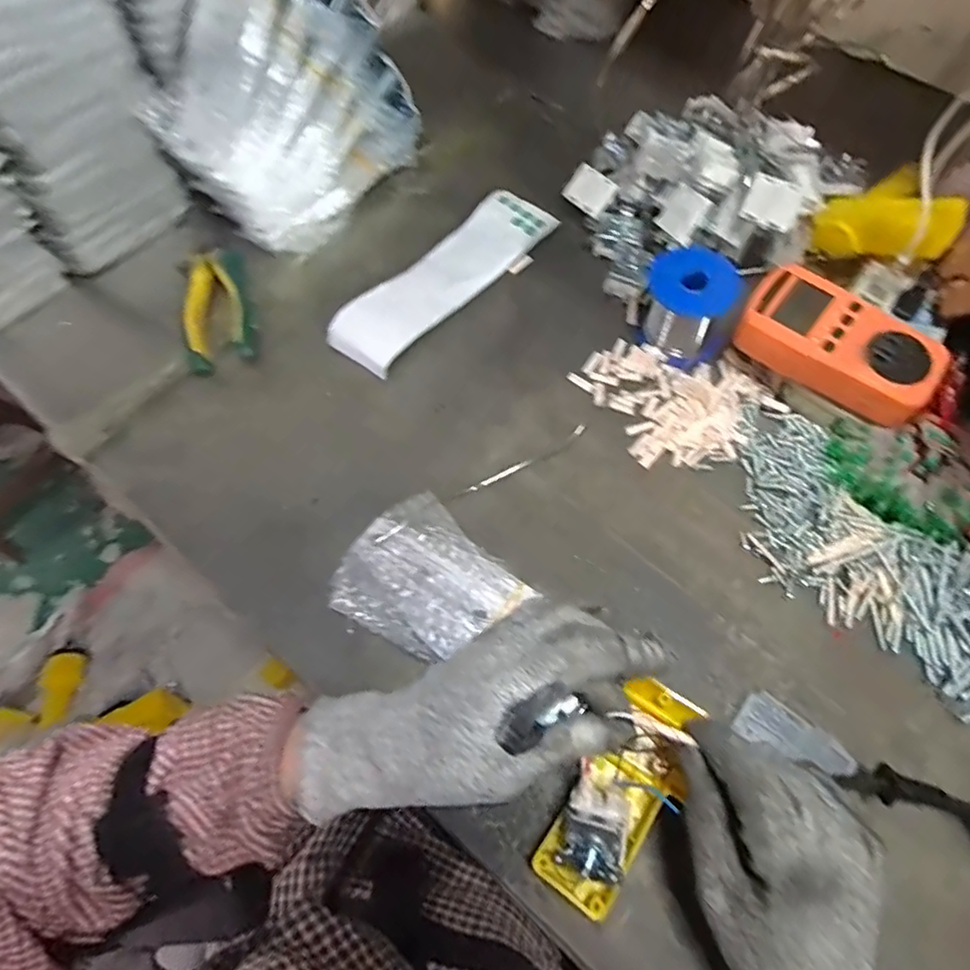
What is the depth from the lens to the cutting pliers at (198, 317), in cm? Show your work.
Edges: (191, 258), (213, 373)
True span parallel to the image plane ≈ 9.0 cm
Apparent span = √((213 − 191)² + (373 − 258)²) = 117 px
Focal length ≈ 590 px
Distance = focal length × true span / apparent span = 590 × 9.0 / 117 = 45.4 cm
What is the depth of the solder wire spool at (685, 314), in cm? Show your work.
Edges: (715, 250), (669, 363)
True span parallel to the image plane ≈ 9.1 cm
Apparent span = √((715 − 669)² + (363 − 250)²) = 122 px
Distance = focal length × true span / apparent span = 590 × 9.1 / 122 = 44.0 cm
